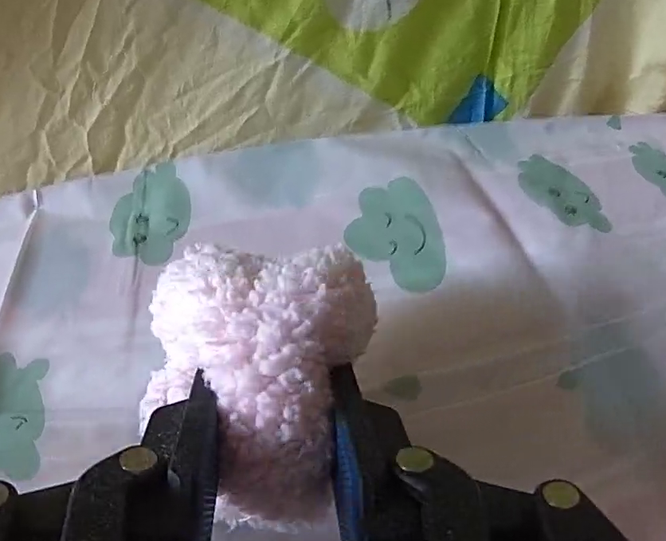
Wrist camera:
the cloud-printed sheet at pixel x=544, y=329 or the pink fluffy heart at pixel x=265, y=321 in front: the pink fluffy heart
nearer item, the spot at x=350, y=448 vs the spot at x=425, y=393: the spot at x=350, y=448
the spot at x=483, y=237 depth: 22 centimetres
distance between the cloud-printed sheet at pixel x=544, y=329 and the pink fluffy heart at pixel x=265, y=321: 12 centimetres
camera-to-spot at x=288, y=501 distance: 10 centimetres
the spot at x=265, y=348 depth (from camera): 10 centimetres
farther one between the spot at x=576, y=434 and the spot at x=94, y=101: the spot at x=94, y=101
